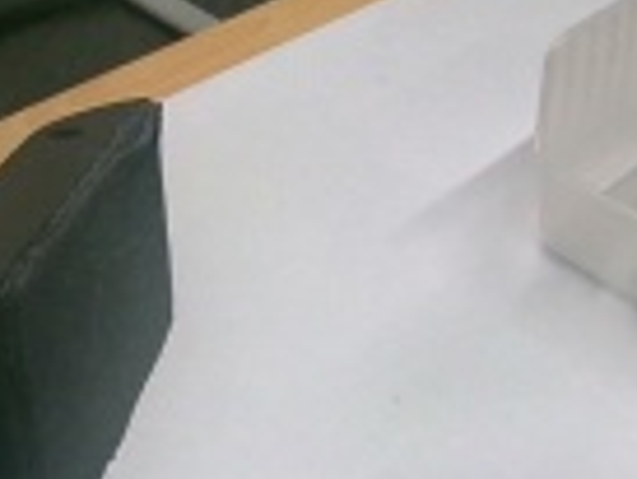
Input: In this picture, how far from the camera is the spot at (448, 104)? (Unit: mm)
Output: Around 527 mm.
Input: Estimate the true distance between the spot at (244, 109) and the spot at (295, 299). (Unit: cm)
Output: Best guess: 14.5 cm.
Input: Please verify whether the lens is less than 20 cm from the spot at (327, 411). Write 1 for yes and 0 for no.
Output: 0
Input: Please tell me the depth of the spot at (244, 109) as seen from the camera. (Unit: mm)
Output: I'd say 529 mm.
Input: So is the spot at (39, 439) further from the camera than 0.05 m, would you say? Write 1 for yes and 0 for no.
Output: 1
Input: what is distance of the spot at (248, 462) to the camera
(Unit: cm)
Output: That's 35.9 cm.
